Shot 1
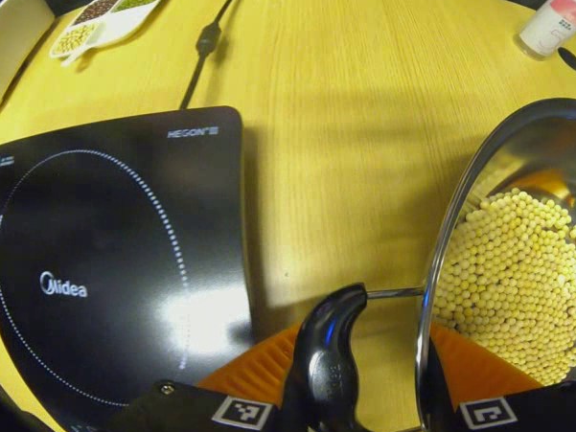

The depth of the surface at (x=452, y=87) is 25.7 centimetres.
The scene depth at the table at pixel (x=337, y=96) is 25.2 centimetres.
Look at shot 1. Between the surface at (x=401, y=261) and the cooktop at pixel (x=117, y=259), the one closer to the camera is the cooktop at pixel (x=117, y=259).
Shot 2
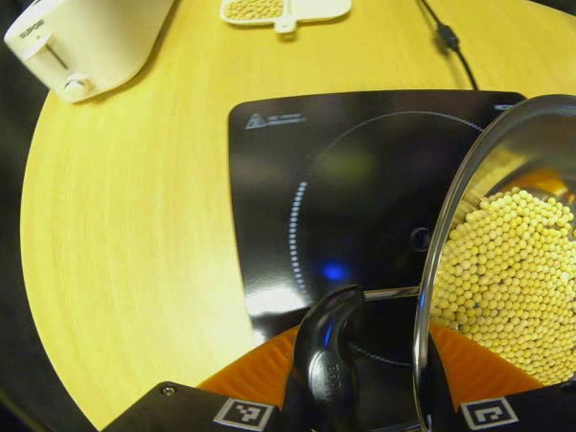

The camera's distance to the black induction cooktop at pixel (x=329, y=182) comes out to 19.5 centimetres.
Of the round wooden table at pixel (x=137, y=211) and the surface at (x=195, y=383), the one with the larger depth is the round wooden table at pixel (x=137, y=211).
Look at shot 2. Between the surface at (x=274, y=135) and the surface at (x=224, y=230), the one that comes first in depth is the surface at (x=274, y=135).
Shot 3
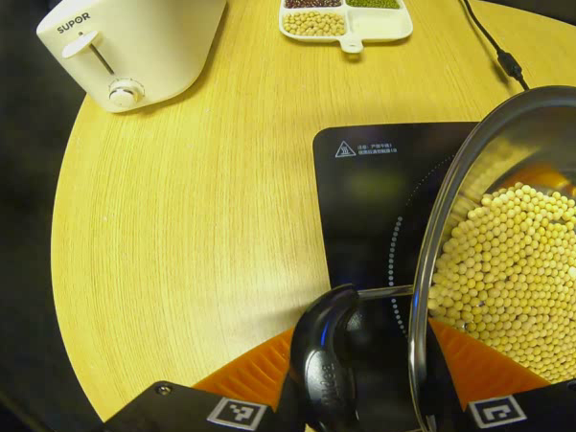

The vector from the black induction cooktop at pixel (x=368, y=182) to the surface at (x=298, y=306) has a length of 11.5 centimetres.
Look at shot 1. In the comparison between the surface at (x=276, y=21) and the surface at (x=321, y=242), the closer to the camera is the surface at (x=321, y=242).
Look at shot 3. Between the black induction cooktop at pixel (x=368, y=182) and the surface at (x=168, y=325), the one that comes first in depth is the black induction cooktop at pixel (x=368, y=182).
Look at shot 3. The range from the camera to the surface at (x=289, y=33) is 28.2 centimetres.
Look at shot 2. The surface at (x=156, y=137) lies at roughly 26.6 centimetres from the camera.
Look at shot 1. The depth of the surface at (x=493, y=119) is 24.7 centimetres.
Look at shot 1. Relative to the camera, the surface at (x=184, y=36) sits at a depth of 27.4 centimetres.
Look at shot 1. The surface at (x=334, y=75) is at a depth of 25.9 centimetres.
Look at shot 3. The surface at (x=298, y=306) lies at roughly 22.1 centimetres from the camera.
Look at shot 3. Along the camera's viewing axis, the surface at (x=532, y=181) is 16.1 centimetres out.
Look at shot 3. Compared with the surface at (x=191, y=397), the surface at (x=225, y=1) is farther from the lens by 23.5 centimetres.
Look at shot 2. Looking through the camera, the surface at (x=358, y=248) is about 18.7 centimetres away.
